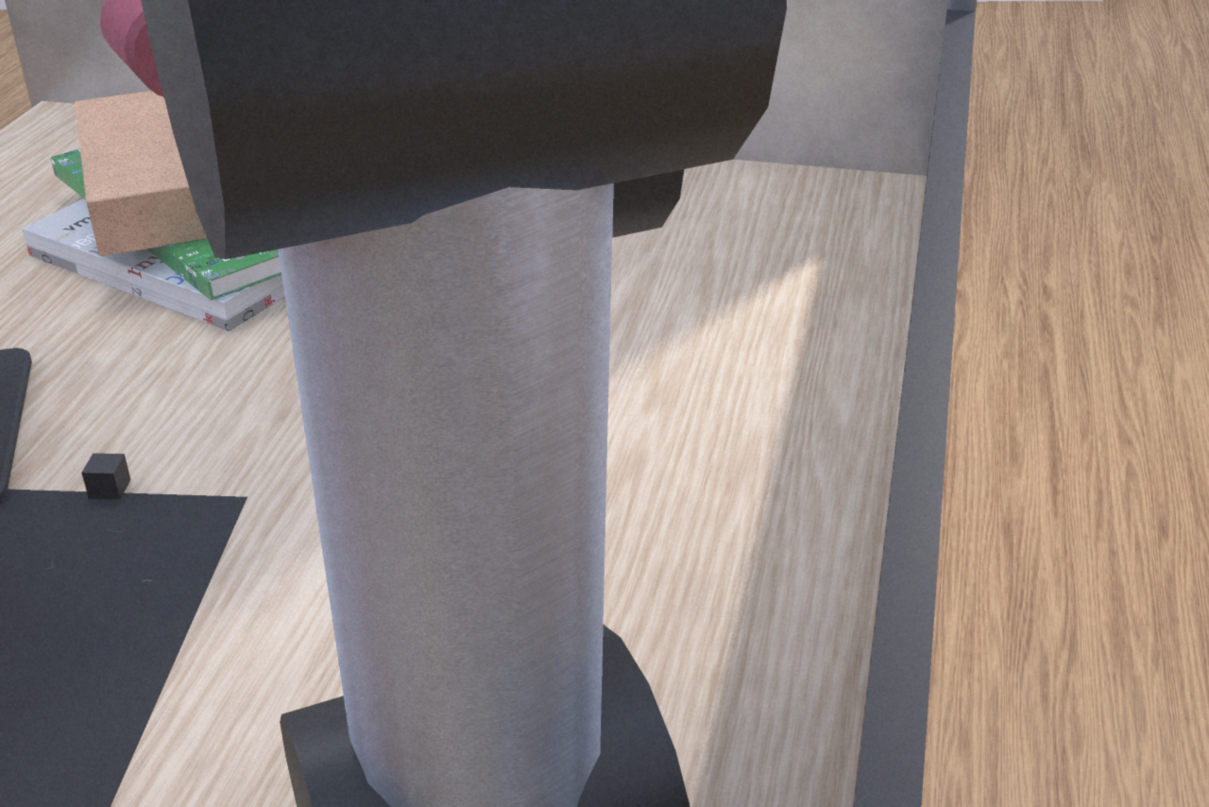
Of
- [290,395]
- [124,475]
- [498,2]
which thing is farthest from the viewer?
[290,395]

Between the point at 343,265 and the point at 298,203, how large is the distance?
0.124 feet

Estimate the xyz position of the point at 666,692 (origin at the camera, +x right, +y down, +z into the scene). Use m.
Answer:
(0.028, 0.133, 0.664)

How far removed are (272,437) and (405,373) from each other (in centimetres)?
53.4

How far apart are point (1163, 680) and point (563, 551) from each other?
1.517m

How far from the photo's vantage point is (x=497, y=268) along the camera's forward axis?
307 millimetres

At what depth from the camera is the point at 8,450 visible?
81.3 cm

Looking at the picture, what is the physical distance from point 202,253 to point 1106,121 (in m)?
2.526

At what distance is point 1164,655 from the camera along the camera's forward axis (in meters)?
1.737

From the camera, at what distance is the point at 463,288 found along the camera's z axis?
308 mm

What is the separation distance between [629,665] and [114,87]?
93.9cm

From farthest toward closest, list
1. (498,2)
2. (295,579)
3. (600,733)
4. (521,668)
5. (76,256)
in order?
(76,256) → (295,579) → (600,733) → (521,668) → (498,2)

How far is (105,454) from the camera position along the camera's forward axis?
0.792 metres

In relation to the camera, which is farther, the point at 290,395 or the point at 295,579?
the point at 290,395

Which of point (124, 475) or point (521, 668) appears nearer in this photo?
point (521, 668)

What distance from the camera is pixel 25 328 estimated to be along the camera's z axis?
940 mm

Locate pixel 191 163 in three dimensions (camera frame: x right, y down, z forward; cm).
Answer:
(-8.8, -5.1, 30.7)

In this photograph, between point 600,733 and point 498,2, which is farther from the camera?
point 600,733

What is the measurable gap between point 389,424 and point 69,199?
33.72 inches

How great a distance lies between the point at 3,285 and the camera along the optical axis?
98.7 centimetres

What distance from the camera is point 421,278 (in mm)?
305

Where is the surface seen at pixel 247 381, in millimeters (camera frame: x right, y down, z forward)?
(-218, -14, 884)

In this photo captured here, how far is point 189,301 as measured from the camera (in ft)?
3.084
